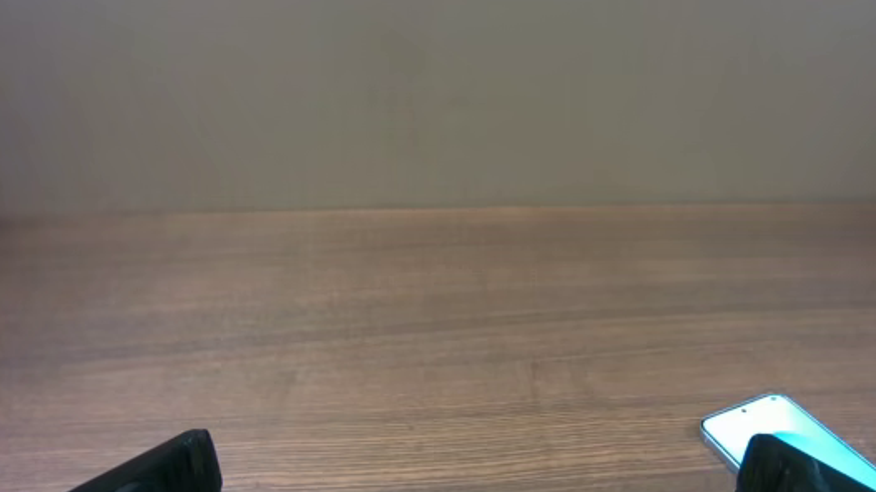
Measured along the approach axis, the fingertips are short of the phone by 18.8 centimeters.
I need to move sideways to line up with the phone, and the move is 17.5 centimeters to the right.
